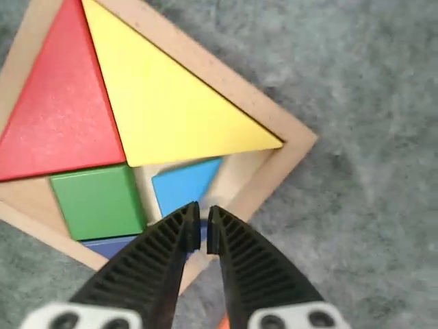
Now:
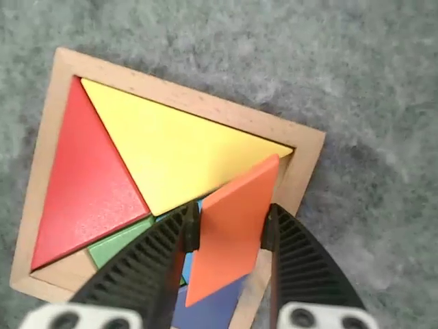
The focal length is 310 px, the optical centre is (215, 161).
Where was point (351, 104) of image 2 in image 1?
[349, 116]
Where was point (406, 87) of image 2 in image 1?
[403, 117]
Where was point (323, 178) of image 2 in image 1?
[298, 175]
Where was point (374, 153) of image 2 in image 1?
[351, 168]
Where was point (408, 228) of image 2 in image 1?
[352, 237]
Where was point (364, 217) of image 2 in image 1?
[320, 218]
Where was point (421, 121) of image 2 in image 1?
[401, 151]
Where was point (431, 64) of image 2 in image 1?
[432, 103]
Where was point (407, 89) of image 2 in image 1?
[403, 119]
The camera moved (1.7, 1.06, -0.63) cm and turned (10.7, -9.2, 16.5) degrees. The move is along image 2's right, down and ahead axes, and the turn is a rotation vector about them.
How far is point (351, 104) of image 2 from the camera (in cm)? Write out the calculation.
Same point in image 1: (349, 116)
Lens distortion: small
Corrected for the turn = (349, 116) rotated by (-10.7, 9.2, -16.5) degrees = (397, 126)
Parallax in x = 397 - 351 = 46 px
Pixels from centre = 397 - 215 = 182 px
Depth = (focal length * move right - pixels from centre * move ahead) / parallax = (310 * 1.7 - 182 * (-0.63)) / 46 = (527 - (-114.66)) / 46 = 641.66 / 46 = 13.9 cm
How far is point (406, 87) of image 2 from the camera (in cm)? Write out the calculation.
Same point in image 1: (403, 117)
Lens distortion: small
Corrected for the turn = (403, 117) rotated by (-10.7, 9.2, -16.5) degrees = (457, 109)
Parallax in x = 457 - 406 = 51 px
Pixels from centre = 457 - 215 = 242 px
Depth = (focal length * move right - pixels from centre * move ahead) / parallax = (310 * 1.7 - 242 * (-0.63)) / 51 = (527 - (-152.46)) / 51 = 679.46 / 51 = 13.3 cm
